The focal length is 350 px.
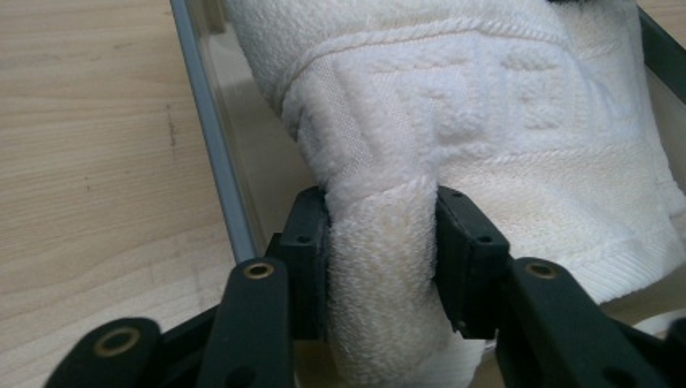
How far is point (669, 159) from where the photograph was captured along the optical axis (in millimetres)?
156

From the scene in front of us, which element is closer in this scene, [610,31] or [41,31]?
[610,31]

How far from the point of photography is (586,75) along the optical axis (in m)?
0.14

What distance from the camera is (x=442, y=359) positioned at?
3.62 inches

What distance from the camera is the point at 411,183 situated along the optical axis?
0.296 ft

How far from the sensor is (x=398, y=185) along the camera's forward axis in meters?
0.09

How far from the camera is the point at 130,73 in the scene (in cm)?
21.0

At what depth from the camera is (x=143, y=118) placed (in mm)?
197

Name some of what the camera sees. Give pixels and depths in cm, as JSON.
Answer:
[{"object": "towel", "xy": [486, 122], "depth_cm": 11.2}]

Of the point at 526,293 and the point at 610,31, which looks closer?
the point at 526,293

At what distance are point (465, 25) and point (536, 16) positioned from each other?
0.03m

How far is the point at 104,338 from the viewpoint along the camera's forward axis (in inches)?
2.16

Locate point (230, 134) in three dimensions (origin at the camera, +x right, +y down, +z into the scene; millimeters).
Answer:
(-63, -33, 196)

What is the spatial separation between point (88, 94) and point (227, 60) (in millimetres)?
81

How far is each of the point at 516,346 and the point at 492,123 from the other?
0.07 m

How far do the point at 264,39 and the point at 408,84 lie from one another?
4.0 centimetres

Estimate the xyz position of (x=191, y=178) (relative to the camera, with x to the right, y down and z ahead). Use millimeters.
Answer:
(-80, -8, 185)

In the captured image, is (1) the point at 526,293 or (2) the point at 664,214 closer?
(1) the point at 526,293
